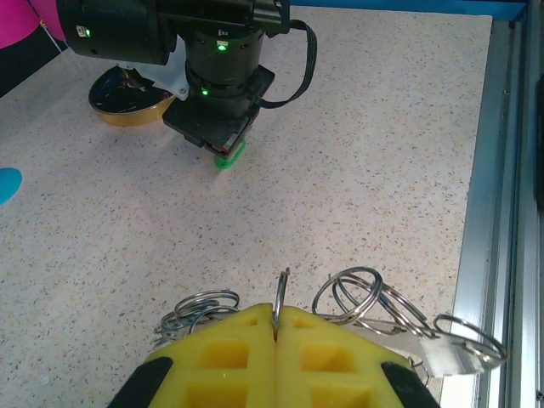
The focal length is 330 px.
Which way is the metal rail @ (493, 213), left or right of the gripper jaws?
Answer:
Easy: right.
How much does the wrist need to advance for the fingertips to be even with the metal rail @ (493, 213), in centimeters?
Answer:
Around 20.2 centimetres to go.
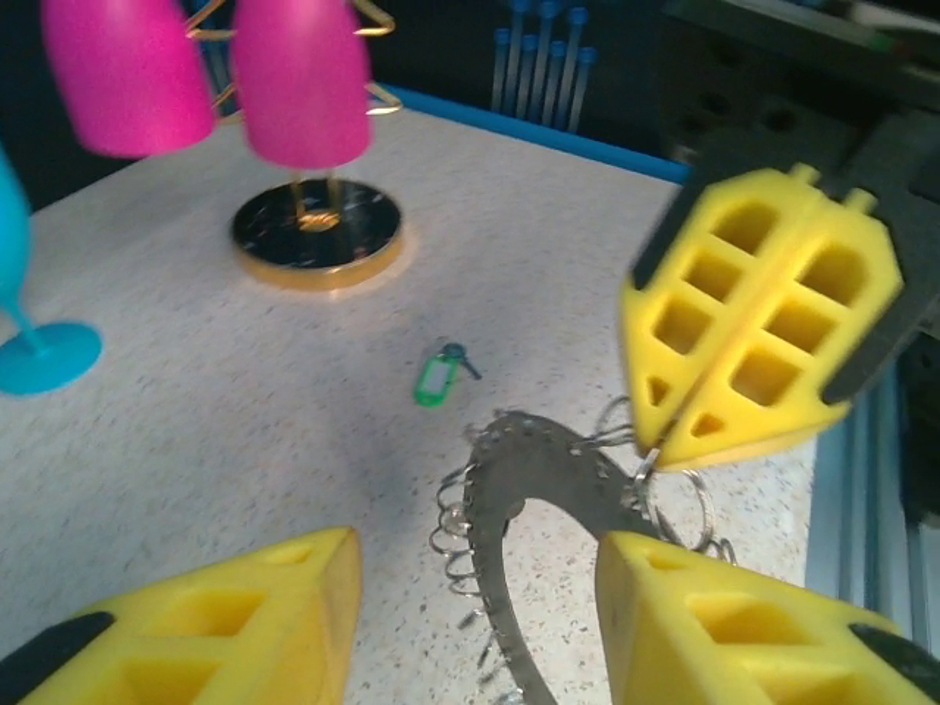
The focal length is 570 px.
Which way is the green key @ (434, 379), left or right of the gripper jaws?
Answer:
Easy: left.
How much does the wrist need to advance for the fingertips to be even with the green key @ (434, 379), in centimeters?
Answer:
Around 29.8 centimetres to go.
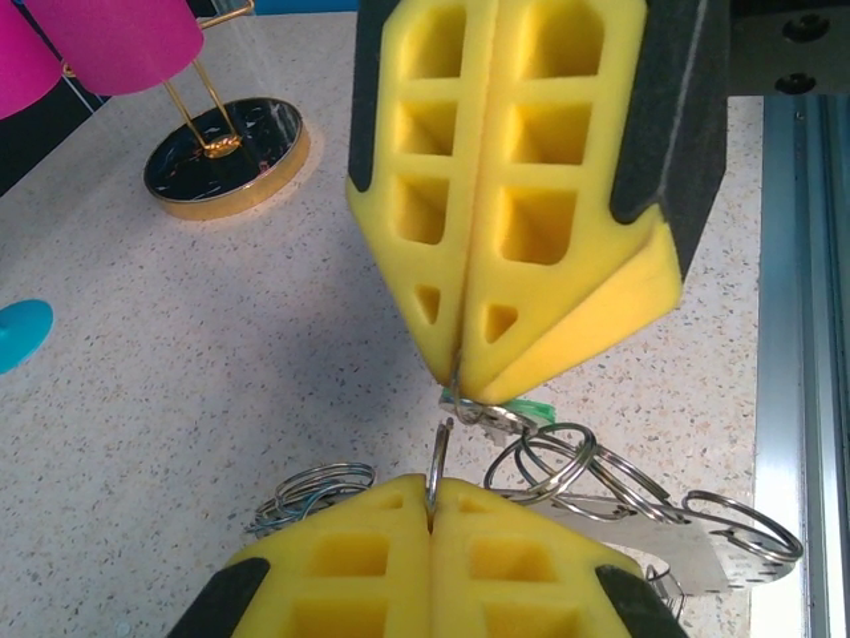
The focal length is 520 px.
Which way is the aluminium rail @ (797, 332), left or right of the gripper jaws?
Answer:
Easy: right.
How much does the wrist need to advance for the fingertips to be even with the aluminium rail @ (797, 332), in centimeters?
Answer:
Around 19.0 centimetres to go.
